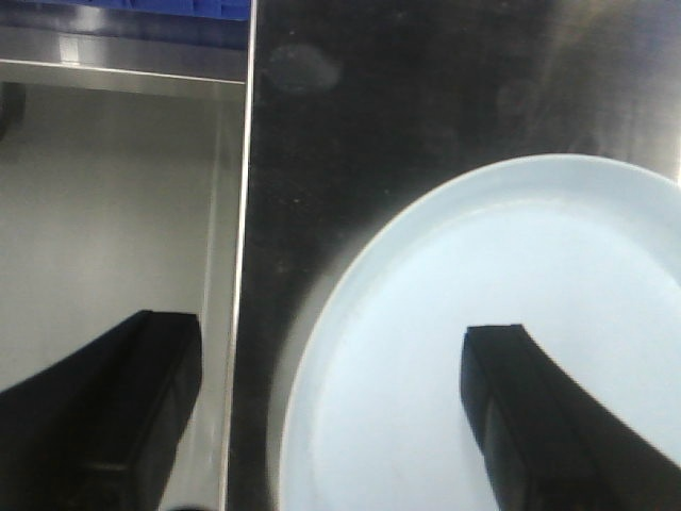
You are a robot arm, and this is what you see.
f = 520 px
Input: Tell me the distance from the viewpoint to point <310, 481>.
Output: 15.7 centimeters.
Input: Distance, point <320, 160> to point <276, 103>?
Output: 2.4 centimeters.
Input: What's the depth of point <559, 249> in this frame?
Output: 18.8 centimeters.
